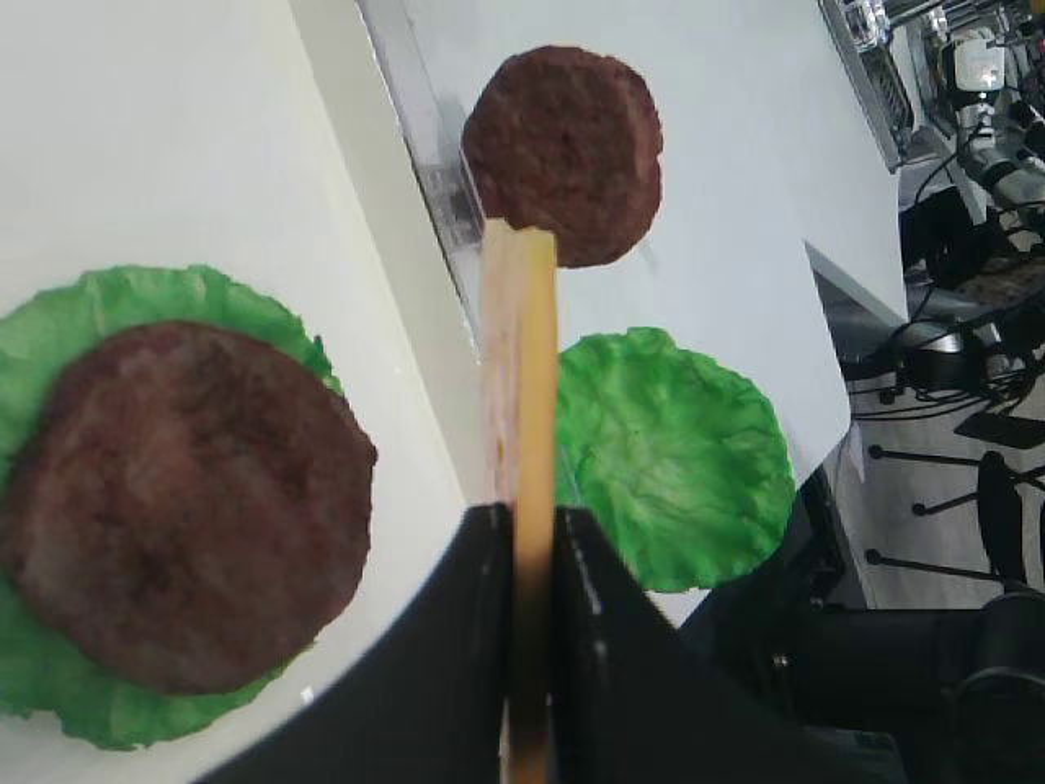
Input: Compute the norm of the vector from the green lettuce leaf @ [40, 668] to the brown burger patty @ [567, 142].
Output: 23.1 centimetres
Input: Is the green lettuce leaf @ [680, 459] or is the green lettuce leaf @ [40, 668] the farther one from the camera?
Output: the green lettuce leaf @ [680, 459]
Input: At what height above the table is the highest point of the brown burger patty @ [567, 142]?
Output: 9.1 centimetres
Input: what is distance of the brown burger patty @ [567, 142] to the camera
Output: 30.3 centimetres
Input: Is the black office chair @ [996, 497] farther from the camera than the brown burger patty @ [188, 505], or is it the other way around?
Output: the black office chair
